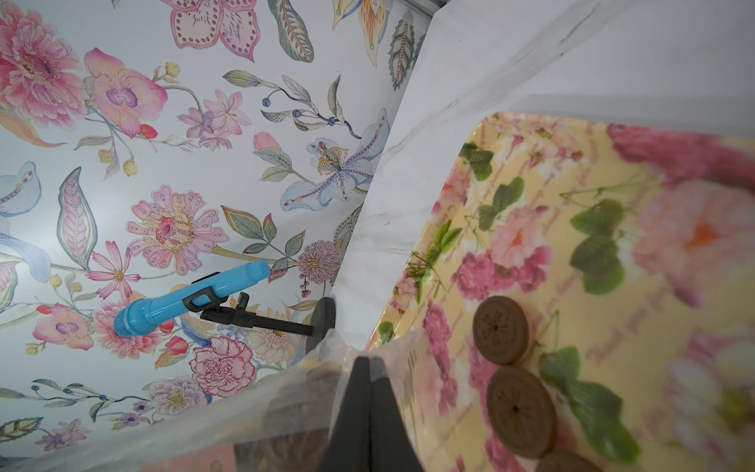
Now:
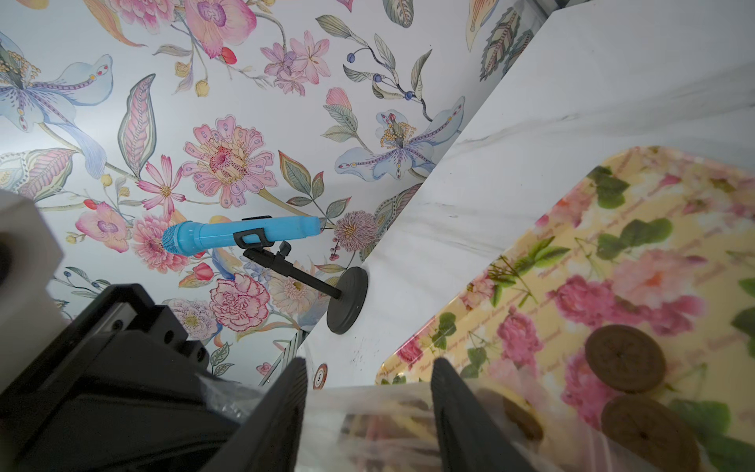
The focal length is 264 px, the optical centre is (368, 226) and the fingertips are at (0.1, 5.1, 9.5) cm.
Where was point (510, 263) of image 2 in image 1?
[422, 256]
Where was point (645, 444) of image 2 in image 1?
[517, 417]
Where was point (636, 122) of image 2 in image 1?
[494, 94]
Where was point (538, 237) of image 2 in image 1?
[437, 224]
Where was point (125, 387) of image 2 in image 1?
out of view
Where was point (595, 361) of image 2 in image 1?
[479, 339]
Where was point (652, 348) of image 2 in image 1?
[516, 314]
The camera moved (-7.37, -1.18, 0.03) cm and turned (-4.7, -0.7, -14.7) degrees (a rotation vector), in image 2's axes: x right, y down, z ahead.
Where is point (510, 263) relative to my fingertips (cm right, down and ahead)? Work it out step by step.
In image 1: (422, 256)
Lens distortion: small
With the camera's turn undone = (422, 256) rotated by (4.7, 0.7, 14.7) degrees = (418, 248)
Shift in x = 418 - 510 = -92 px
Pixels from centre = 418 - 368 = 50 px
Depth = (focal length * move right - pixels from centre * move ahead) / shift = (264 * (-7.37) - 50 * 0.03) / (-92) = (-1945.68 - 1.5) / (-92) = -1947.18 / (-92) = 21.2 cm
Right of the camera ~ 11.4 cm
Down from the camera ~ 2.8 cm
From the fingertips = (right, down, depth) - fingertips = (11.4, 2.8, 21.2) - (0.1, 5.1, 9.5) = (11.3, -2.3, 11.7) cm
If I closed now, would that point be between the fingertips? no
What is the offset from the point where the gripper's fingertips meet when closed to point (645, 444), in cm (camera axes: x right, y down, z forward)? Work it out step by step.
In image 1: (517, 417)
Lens distortion: small
With the camera's turn undone = (517, 417) rotated by (4.7, 0.7, 14.7) degrees = (464, 416)
Shift in x = 464 - 645 = -181 px
Pixels from centre = 464 - 368 = 96 px
Depth = (focal length * move right - pixels from centre * move ahead) / shift = (264 * (-7.37) - 96 * 0.03) / (-181) = (-1945.68 - 2.88) / (-181) = -1948.56 / (-181) = 10.8 cm
Right of the camera ~ 11.3 cm
Down from the camera ~ 8.3 cm
From the fingertips = (right, down, depth) - fingertips = (11.3, 8.3, 10.8) - (0.1, 5.1, 9.5) = (11.2, 3.2, 1.3) cm
If I closed now, would that point be between the fingertips? no
